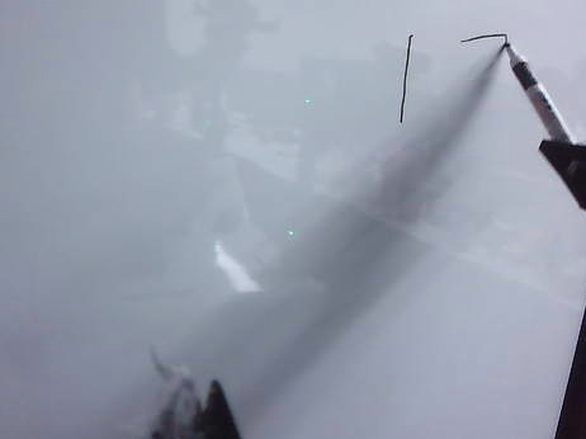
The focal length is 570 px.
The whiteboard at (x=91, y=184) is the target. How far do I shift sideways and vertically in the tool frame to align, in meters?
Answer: left by 0.102 meters and down by 0.115 meters
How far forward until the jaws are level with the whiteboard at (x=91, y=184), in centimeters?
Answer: 26.8 centimeters
